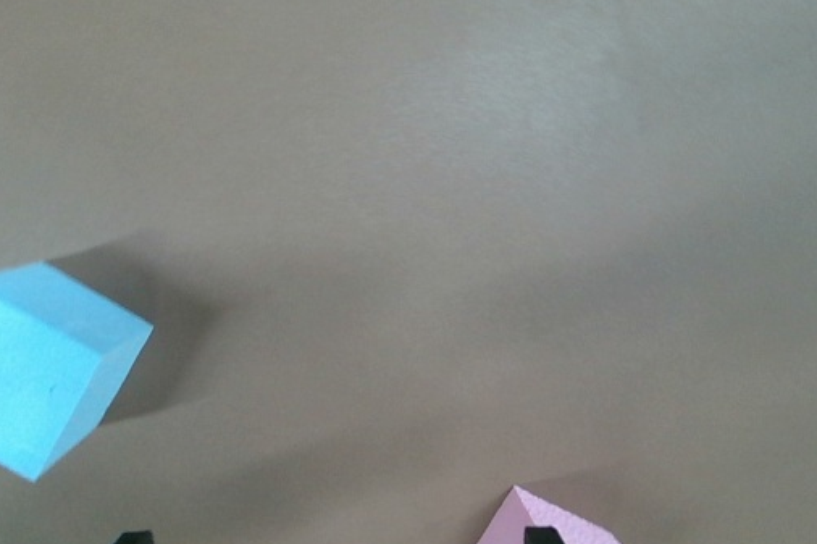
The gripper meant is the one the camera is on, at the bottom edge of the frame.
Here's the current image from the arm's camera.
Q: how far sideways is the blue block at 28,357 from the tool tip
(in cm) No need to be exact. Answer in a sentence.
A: The side-to-side move that centers the gripper on the blue block at 28,357 is 12 centimetres left.
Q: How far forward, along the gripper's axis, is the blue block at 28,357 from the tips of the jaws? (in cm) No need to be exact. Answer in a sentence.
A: To be level with the blue block at 28,357, the gripper must still advance 8 centimetres.
